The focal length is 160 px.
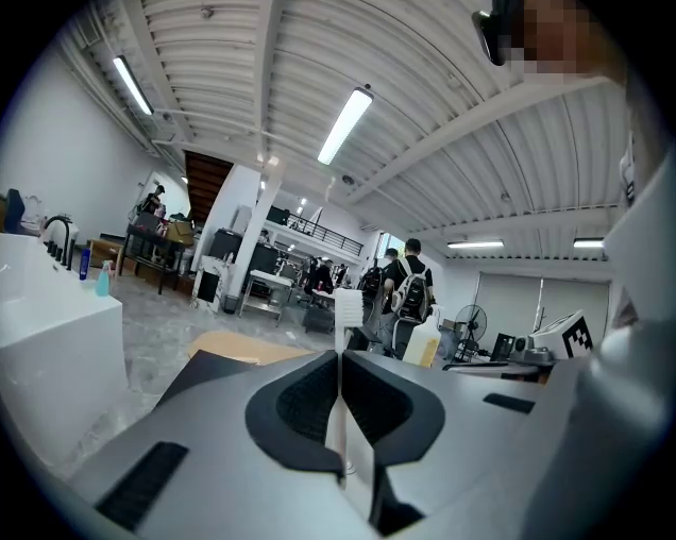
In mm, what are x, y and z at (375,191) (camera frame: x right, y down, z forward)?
(730, -1515, 2875)

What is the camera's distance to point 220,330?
172.3 cm

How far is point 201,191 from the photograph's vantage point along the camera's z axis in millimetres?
2965

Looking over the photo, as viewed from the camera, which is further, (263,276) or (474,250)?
(474,250)

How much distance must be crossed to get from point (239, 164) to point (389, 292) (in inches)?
137.17

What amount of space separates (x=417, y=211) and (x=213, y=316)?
402.4 centimetres

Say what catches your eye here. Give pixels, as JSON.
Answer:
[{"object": "white toothbrush", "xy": [348, 315]}]

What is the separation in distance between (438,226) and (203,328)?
14.775 feet

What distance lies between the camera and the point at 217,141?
213.6 cm

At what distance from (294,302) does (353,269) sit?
243.6 cm

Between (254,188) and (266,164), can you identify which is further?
(254,188)

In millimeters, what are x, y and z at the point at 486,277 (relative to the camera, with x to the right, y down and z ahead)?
(4024, 210, 3429)

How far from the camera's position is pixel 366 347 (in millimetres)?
383

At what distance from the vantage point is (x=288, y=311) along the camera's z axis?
329.6cm

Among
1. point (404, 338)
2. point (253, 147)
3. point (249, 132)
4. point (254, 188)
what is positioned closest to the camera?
point (404, 338)

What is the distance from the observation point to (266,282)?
2.677 m

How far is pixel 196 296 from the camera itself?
1898mm

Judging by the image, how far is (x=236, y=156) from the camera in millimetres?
2322
